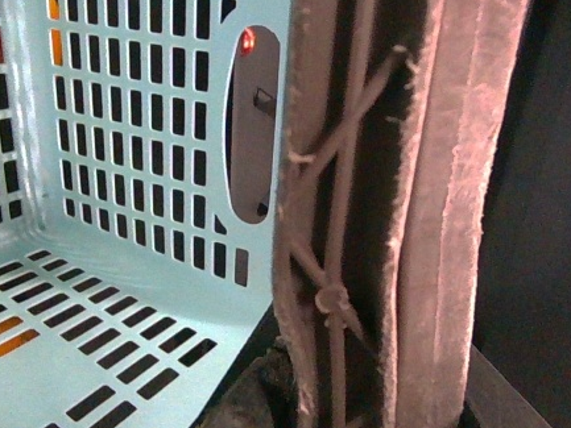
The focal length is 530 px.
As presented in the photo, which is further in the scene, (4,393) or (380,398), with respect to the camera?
(4,393)

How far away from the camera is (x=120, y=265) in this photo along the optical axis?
13.90 inches

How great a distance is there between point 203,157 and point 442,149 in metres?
0.24

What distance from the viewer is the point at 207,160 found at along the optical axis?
30.0 centimetres

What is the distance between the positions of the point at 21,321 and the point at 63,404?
70 millimetres

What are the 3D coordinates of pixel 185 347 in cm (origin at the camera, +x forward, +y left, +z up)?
(30.3, 5.7, -7.6)

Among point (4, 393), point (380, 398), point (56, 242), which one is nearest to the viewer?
point (380, 398)

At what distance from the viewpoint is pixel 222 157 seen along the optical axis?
29.4cm

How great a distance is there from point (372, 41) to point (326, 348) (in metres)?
0.04

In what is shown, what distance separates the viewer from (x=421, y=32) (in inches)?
2.76

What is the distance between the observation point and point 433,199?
75 mm

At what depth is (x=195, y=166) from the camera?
30.6 cm

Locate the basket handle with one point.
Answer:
(256, 142)

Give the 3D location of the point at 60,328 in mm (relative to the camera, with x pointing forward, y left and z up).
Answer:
(307, 129, -66)

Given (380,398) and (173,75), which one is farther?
(173,75)

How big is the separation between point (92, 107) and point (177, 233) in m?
0.10

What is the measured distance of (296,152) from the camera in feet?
0.24

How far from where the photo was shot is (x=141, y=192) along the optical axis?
0.34m
